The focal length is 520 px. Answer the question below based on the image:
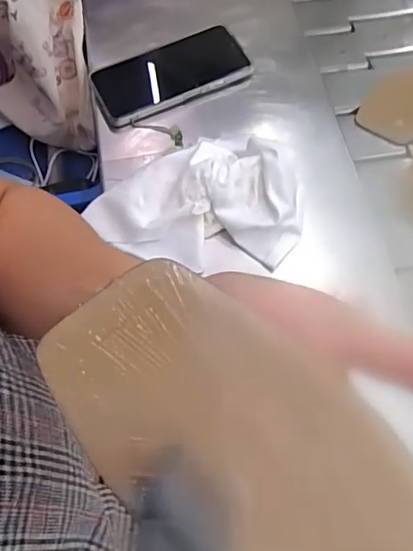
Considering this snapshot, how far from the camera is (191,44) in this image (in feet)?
1.845

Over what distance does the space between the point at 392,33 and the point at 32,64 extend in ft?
1.479

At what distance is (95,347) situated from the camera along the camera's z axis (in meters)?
0.180

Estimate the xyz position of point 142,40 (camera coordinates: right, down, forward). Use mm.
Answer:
(-76, -276, 580)

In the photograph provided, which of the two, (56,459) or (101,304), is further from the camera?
(56,459)

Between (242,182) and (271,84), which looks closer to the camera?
(242,182)

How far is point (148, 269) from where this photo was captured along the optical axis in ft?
0.607

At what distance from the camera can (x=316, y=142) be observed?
53.6 centimetres

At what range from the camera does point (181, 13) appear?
1.993 feet

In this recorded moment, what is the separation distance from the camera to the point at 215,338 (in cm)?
18.3

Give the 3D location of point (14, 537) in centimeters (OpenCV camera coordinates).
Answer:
(-7.8, 10.4, 20.7)

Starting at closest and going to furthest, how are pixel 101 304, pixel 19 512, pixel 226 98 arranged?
pixel 101 304 → pixel 19 512 → pixel 226 98

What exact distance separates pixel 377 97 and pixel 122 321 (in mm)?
536

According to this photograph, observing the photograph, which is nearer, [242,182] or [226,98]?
[242,182]

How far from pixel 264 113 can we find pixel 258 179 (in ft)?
0.380

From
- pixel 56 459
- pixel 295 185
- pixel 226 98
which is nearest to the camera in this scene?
pixel 56 459

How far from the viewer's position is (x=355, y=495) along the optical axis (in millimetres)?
178

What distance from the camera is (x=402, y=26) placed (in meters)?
0.676

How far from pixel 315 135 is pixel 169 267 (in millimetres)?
403

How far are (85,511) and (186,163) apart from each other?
293 millimetres

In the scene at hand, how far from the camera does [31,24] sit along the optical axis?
503 mm

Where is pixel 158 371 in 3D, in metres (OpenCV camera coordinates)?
(-0.018, 0.032, 0.180)
